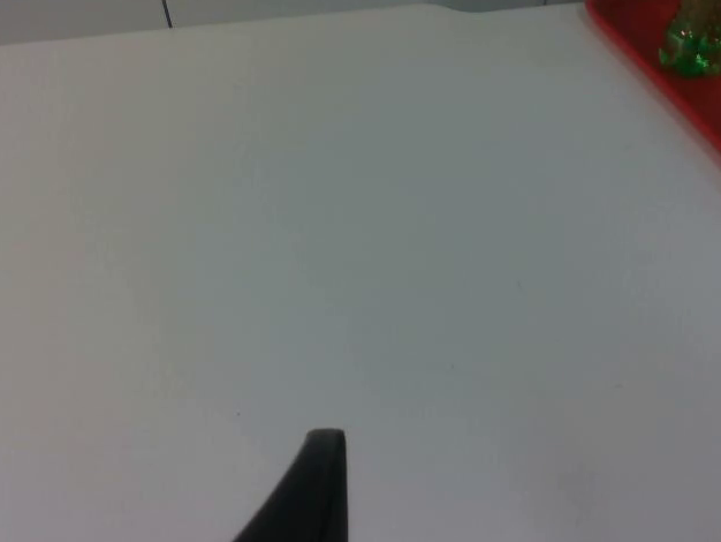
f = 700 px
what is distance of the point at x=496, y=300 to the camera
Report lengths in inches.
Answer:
19.5 in
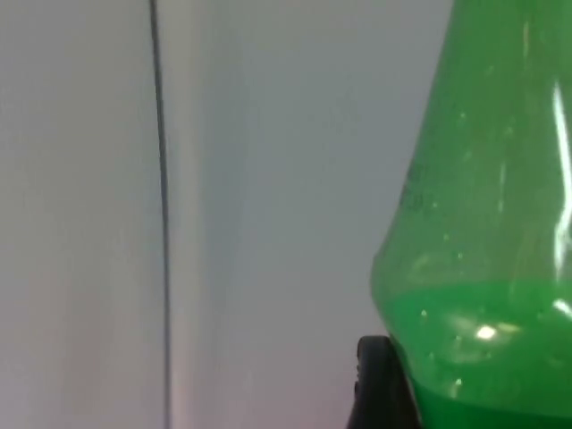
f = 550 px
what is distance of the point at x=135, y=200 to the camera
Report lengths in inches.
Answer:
12.6 in
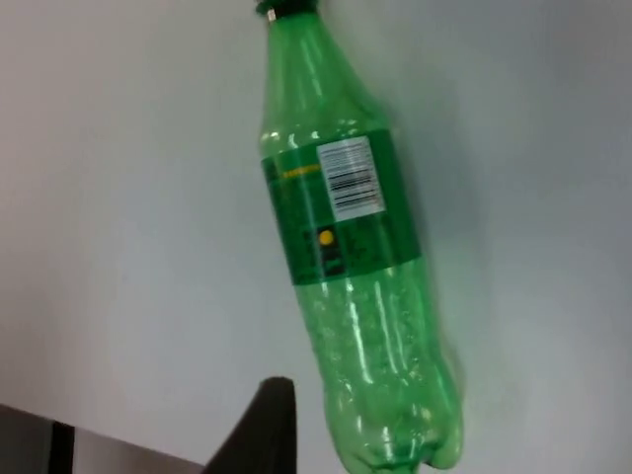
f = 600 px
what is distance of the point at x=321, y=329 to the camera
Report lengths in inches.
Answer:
11.0 in
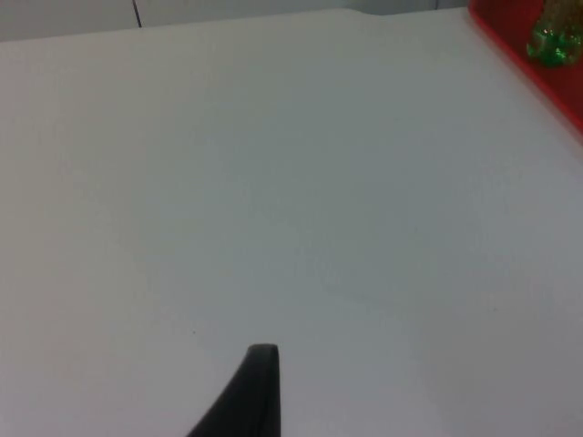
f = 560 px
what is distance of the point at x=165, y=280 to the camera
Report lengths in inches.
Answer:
18.7 in
